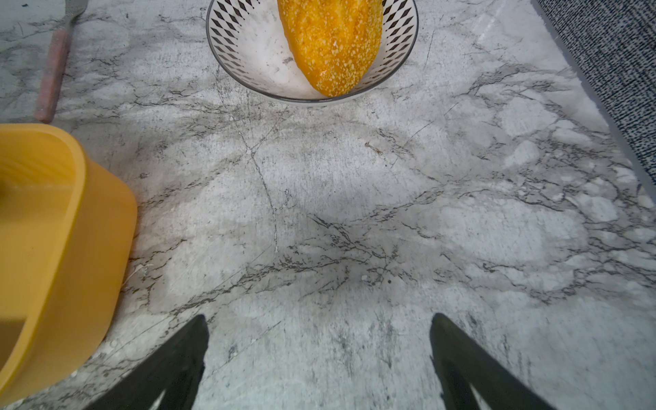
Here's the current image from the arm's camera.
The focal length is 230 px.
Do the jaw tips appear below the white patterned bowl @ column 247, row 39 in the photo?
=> yes
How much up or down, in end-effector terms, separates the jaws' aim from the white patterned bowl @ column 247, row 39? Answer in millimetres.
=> up 123 millimeters
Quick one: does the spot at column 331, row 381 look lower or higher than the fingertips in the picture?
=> lower
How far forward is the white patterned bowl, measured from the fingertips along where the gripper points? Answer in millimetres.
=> roughly 242 millimeters
